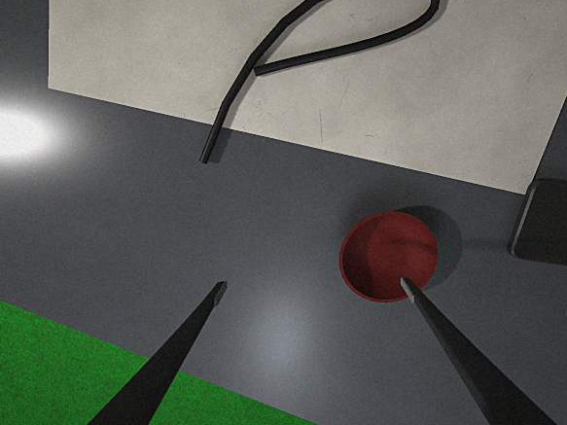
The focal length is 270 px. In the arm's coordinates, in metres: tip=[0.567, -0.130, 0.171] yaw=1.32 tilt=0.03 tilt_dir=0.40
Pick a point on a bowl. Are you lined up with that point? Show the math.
Bowl: at (387, 256)
Spot straight below the gripper: (311, 229)
Gap right in the picture ≈ 0.070 m
Gap up in the picture ≈ -0.027 m
Picture right, in the arm's axes = (cos(yaw), sin(yaw)) = (cos(1.32), sin(1.32)) = (0.248, 0.969)
Picture up, in the arm's axes = (-sin(yaw), cos(yaw)) = (-0.969, 0.248)
Move = gap right * picture right + gap up * picture up = 0.070 * (0.248, 0.969) + (-0.027) * (-0.969, 0.248) = (0.044, 0.061) m
Target = tip + move = (0.567, -0.130) + (0.044, 0.061) = (0.611, -0.069) m
Distance to move = sqrt(0.044^2 + 0.061^2) = 0.075 m
Lined up (within 0.02 m)? 0.075 >= 0.02, so no
